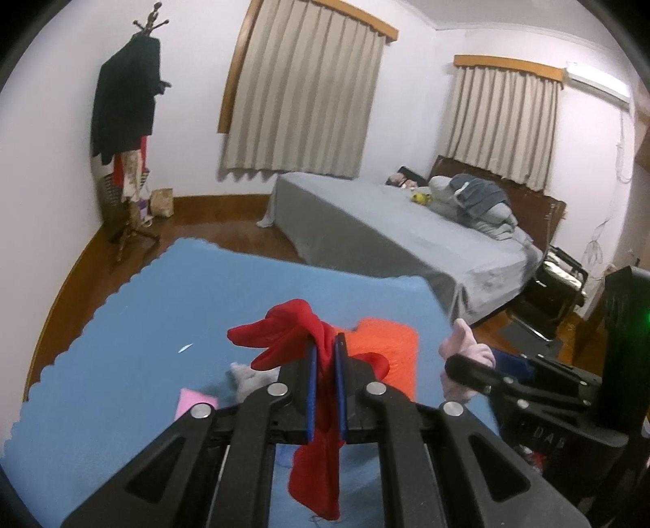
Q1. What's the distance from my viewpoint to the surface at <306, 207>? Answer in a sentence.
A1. The camera is separated from the surface at <306, 207> by 1.61 metres.

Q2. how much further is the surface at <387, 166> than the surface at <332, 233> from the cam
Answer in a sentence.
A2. The additional distance from the camera to the surface at <387, 166>, beyond the surface at <332, 233>, is 1.61 metres.

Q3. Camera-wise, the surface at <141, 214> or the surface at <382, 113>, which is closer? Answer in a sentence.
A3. Weighing the surface at <141, 214> against the surface at <382, 113> for camera distance, the nearer is the surface at <141, 214>.

